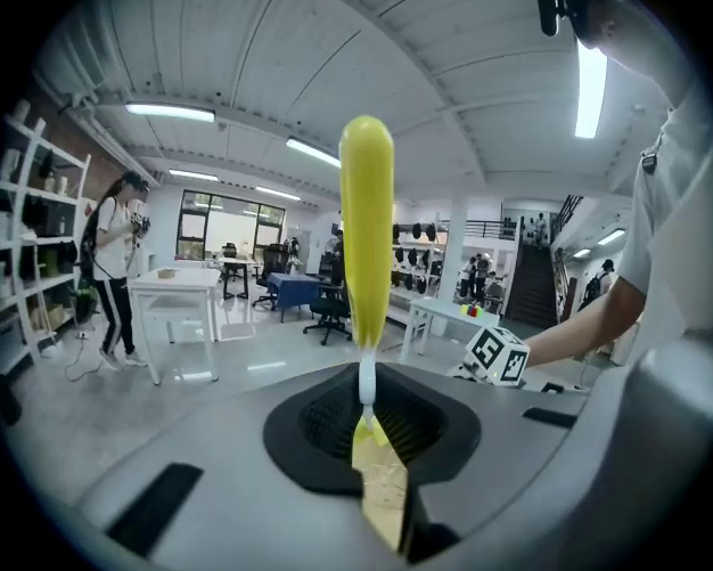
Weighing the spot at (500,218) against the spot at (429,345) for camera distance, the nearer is the spot at (429,345).
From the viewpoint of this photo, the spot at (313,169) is 3.2 m away.
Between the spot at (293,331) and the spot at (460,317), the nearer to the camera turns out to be the spot at (460,317).
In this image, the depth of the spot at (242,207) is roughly 4.6 m.
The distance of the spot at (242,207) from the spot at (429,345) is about 6.2 m.
